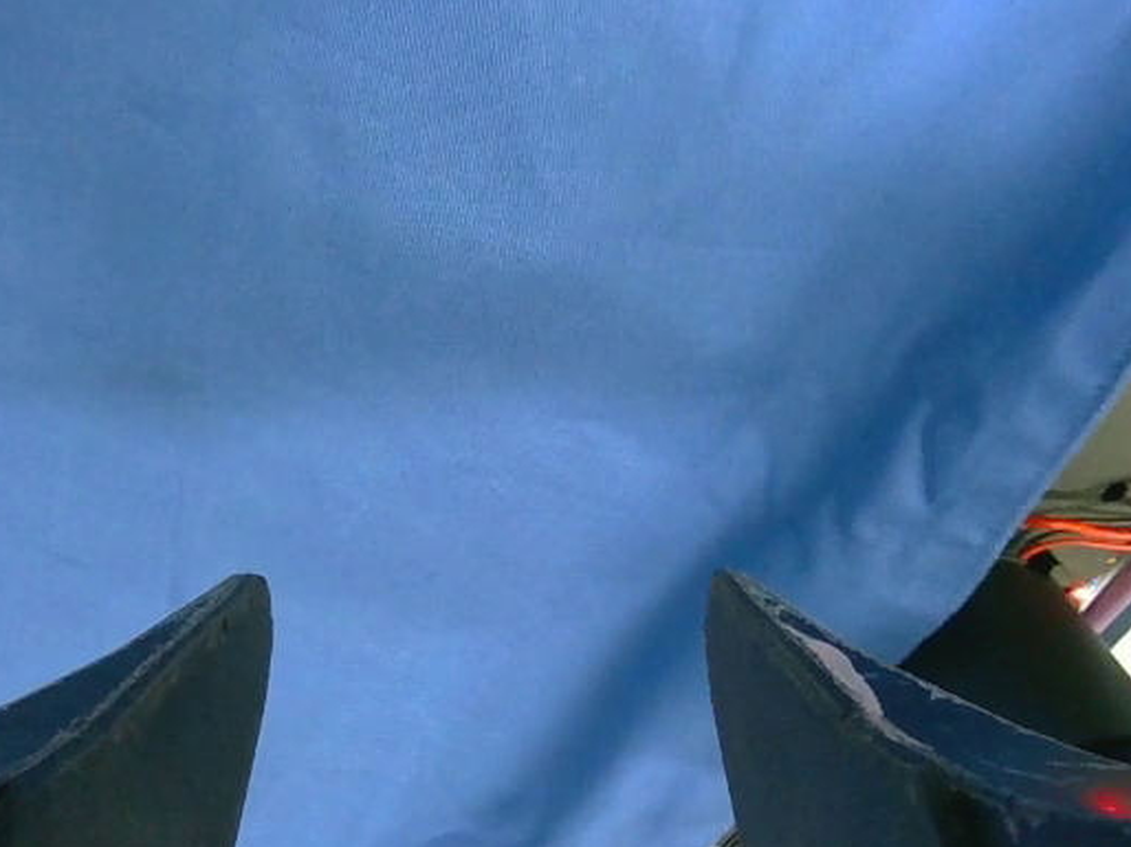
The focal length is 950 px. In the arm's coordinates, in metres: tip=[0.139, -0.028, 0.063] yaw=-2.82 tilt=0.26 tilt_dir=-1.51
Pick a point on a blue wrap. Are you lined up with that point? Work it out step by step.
Blue wrap: at (478, 282)
Where the gripper would land: (467, 400)
Gap right in the picture ≈ 0.003 m
Gap up in the picture ≈ 0.027 m
Picture right, in the arm's axes = (cos(yaw), sin(yaw)) = (cos(-2.82), sin(-2.82)) = (-0.949, -0.316)
Picture up, in the arm's axes = (-sin(yaw), cos(yaw)) = (0.316, -0.949)
Move = gap right * picture right + gap up * picture up = 0.003 * (-0.949, -0.316) + 0.027 * (0.316, -0.949) = (0.006, -0.027) m
New position = tip + move = (0.139, -0.028) + (0.006, -0.027) = (0.145, -0.055) m
Distance to move = sqrt(0.006^2 + (-0.027)^2) = 0.028 m
Lined up (within 0.02 m)? 0.028 >= 0.02, so no
